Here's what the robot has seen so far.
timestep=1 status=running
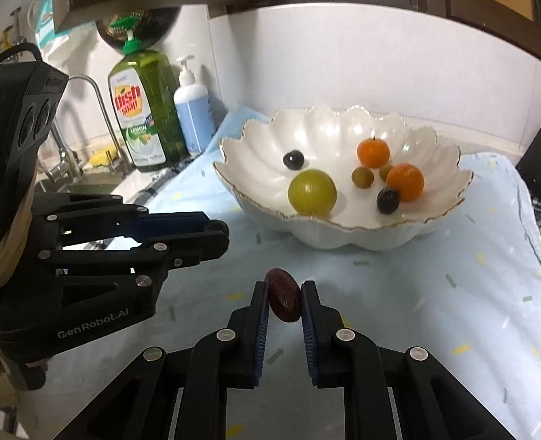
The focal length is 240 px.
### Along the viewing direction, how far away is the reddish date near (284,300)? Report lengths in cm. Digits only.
11.6

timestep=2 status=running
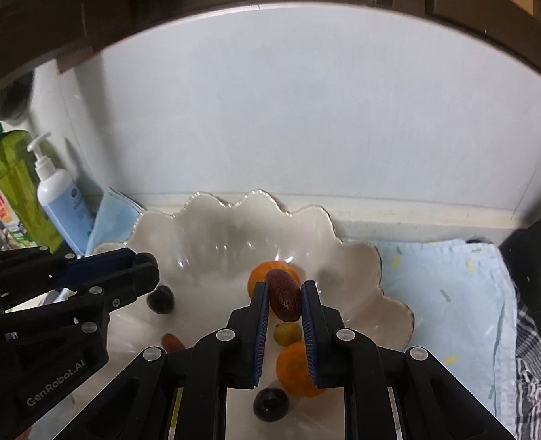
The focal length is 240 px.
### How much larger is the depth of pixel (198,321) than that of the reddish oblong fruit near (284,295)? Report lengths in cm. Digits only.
9.1

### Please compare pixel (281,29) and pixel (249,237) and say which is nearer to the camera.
pixel (281,29)

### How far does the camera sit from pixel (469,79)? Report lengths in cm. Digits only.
13.3

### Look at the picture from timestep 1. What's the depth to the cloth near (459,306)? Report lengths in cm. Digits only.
15.0

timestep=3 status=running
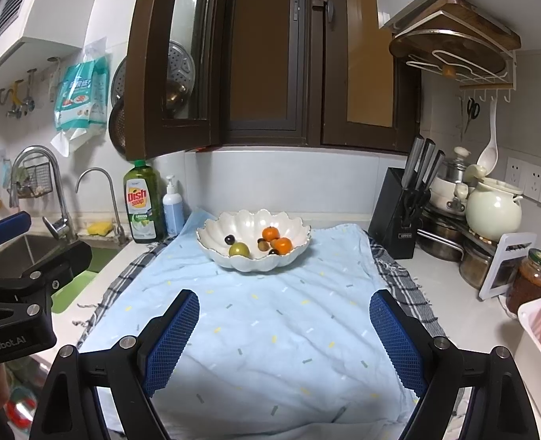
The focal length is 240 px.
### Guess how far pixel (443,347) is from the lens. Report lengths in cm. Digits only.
6.2

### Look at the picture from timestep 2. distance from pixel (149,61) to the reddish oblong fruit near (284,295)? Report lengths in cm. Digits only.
22.1

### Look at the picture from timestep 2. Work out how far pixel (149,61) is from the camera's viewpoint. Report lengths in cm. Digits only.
16.7

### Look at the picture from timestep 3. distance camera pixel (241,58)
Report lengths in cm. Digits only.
70.6

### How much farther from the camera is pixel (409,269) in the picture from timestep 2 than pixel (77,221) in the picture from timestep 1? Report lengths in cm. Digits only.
11.4

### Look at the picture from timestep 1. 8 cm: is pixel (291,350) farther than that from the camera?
Yes.

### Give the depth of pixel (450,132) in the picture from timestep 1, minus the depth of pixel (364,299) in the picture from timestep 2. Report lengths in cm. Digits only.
14.4

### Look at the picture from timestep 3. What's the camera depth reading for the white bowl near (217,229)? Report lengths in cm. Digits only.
66.4

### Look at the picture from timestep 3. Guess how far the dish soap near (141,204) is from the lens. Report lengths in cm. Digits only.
61.8

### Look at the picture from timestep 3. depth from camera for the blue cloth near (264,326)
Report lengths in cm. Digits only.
38.4

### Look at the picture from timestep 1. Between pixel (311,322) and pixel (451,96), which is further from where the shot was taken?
pixel (451,96)

